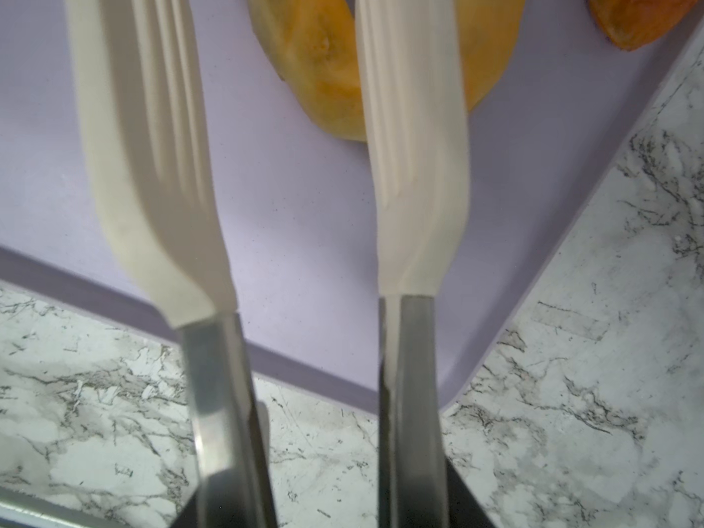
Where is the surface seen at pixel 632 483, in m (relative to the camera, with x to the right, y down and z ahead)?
(0.217, 0.159, 0.281)

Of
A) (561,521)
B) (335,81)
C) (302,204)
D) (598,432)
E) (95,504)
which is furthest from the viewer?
(561,521)

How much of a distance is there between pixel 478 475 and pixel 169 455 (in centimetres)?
19.9

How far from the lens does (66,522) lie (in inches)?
7.42

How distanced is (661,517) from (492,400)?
221 mm

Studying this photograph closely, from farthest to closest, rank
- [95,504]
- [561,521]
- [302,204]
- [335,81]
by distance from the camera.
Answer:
[561,521] → [95,504] → [302,204] → [335,81]

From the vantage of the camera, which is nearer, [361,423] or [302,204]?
[302,204]

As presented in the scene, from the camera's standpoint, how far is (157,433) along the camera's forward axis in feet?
0.59

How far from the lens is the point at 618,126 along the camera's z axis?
16.8cm

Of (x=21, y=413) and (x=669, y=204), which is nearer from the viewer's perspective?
(x=21, y=413)

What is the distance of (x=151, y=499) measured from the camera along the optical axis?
0.640 ft

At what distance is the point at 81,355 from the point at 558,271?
0.844ft

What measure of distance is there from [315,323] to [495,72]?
13.2 cm

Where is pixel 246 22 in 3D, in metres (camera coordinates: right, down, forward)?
(-0.042, -0.090, 0.127)

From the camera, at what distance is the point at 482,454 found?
23.7 cm

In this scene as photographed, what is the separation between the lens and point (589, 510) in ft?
0.92

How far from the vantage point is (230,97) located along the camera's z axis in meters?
0.13

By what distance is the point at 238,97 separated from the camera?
0.440ft

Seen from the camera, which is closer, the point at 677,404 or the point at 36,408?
the point at 36,408

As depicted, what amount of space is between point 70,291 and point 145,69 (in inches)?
5.06

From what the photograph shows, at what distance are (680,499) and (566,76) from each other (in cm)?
34.4

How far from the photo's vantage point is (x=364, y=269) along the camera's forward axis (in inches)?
6.71

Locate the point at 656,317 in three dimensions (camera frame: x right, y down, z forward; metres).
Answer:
(0.195, 0.031, 0.227)
